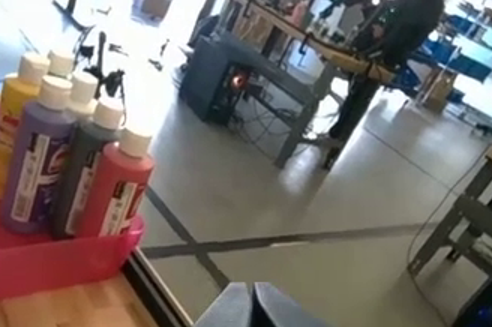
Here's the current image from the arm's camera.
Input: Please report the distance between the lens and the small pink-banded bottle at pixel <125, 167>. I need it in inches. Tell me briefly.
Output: The small pink-banded bottle at pixel <125, 167> appears at a camera distance of 17.3in.
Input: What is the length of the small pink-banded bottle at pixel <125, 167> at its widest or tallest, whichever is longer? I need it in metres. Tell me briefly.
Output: In real life, the small pink-banded bottle at pixel <125, 167> is about 0.107m long.
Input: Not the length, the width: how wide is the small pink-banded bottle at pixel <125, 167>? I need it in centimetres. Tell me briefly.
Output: To fit around the small pink-banded bottle at pixel <125, 167>, the fingers should spread 4.6cm.
